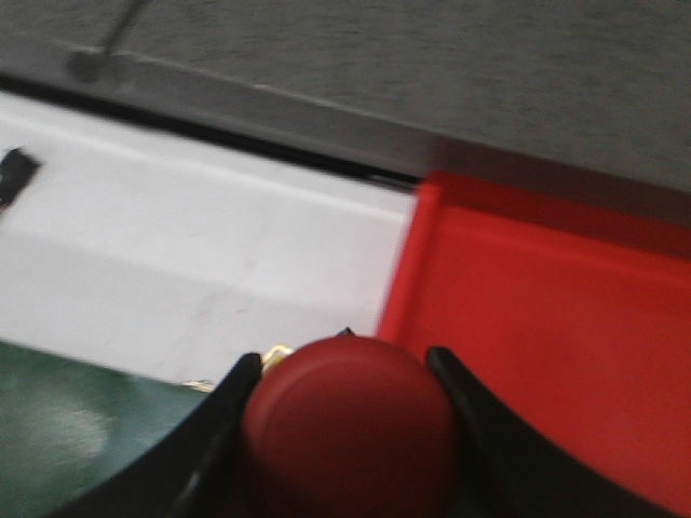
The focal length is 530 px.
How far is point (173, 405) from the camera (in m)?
0.276
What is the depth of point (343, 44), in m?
0.334
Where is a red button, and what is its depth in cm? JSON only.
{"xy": [346, 426], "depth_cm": 8.2}
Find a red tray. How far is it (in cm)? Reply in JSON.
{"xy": [540, 325], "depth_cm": 36.2}
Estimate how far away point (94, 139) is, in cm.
41.4
